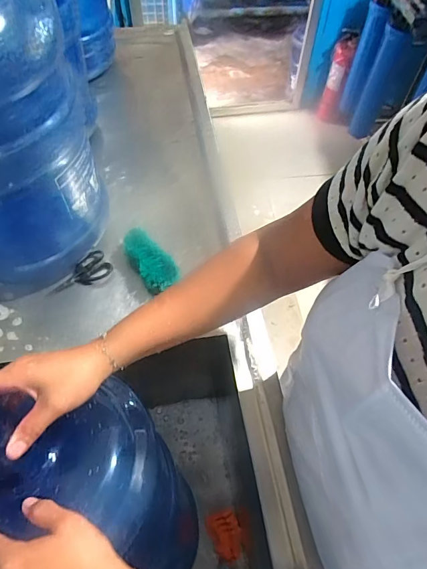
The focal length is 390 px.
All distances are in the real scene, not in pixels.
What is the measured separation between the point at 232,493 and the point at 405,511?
1.998ft

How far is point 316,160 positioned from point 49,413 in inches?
81.35

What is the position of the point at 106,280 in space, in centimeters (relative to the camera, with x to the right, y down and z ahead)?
(-17.2, -0.6, 62.0)

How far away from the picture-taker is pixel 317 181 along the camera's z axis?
2202mm

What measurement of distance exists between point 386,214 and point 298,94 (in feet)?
7.303

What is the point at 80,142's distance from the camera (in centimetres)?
50.7

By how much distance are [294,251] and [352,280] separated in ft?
0.422

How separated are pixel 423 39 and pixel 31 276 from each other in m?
1.989

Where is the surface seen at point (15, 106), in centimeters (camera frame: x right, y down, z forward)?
(-19.7, -17.8, 38.5)

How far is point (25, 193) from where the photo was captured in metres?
0.463

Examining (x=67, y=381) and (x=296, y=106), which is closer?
(x=67, y=381)

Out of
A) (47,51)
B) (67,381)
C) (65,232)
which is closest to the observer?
(67,381)

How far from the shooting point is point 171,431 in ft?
2.759

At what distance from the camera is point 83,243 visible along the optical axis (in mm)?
601

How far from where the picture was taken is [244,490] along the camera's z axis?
0.770 meters

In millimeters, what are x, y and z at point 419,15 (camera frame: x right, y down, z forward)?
(898, -1169, 1676)

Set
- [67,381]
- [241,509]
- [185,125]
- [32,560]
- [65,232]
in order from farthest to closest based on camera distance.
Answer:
1. [185,125]
2. [241,509]
3. [65,232]
4. [67,381]
5. [32,560]

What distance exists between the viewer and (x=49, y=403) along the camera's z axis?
0.346 metres

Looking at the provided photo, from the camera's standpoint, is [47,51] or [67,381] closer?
[67,381]

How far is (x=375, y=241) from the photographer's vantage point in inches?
11.12

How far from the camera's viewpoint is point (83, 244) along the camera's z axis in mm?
604

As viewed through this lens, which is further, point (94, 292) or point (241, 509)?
point (241, 509)

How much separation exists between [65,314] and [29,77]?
1.053ft
